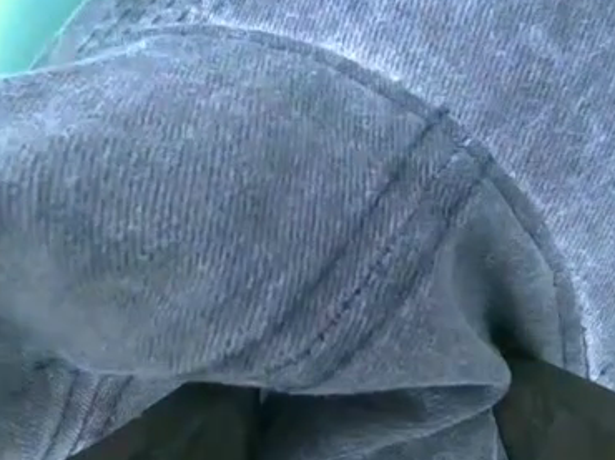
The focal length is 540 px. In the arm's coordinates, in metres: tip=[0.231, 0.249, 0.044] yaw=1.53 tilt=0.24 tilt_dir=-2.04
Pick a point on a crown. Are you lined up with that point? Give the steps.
Crown: at (363, 379)
Where the gripper would land: (368, 363)
Offset right in the picture: about 0.002 m
Offset up in the picture: about 0.007 m (as if seen from straight overhead; perspective puts the point's pixel below the landing spot)
Picture right, in the arm's axes = (cos(yaw), sin(yaw)) = (cos(1.53), sin(1.53)) = (0.041, 0.999)
Picture up, in the arm's axes = (-sin(yaw), cos(yaw)) = (-0.999, 0.041)
Move = offset right * picture right + offset up * picture up = 0.002 * (0.041, 0.999) + 0.007 * (-0.999, 0.041) = (-0.007, 0.002) m
New position = tip + move = (0.231, 0.249) + (-0.007, 0.002) = (0.224, 0.251) m
Distance to move = sqrt((-0.007)^2 + 0.002^2) = 0.007 m
Lined up (within 0.02 m)? 0.007 < 0.02, so yes
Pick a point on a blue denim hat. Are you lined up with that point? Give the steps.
Blue denim hat: at (280, 215)
Where the gripper would land: (368, 363)
Offset right in the picture: about -0.009 m
Offset up in the picture: about 0.034 m
Picture right, in the arm's axes = (cos(yaw), sin(yaw)) = (cos(1.53), sin(1.53)) = (0.041, 0.999)
Picture up, in the arm's axes = (-sin(yaw), cos(yaw)) = (-0.999, 0.041)
Move = offset right * picture right + offset up * picture up = -0.009 * (0.041, 0.999) + 0.034 * (-0.999, 0.041) = (-0.034, -0.008) m
New position = tip + move = (0.231, 0.249) + (-0.034, -0.008) = (0.197, 0.241) m
Distance to move = sqrt((-0.034)^2 + (-0.008)^2) = 0.035 m
Lined up (within 0.02 m)? 0.035 >= 0.02, so no
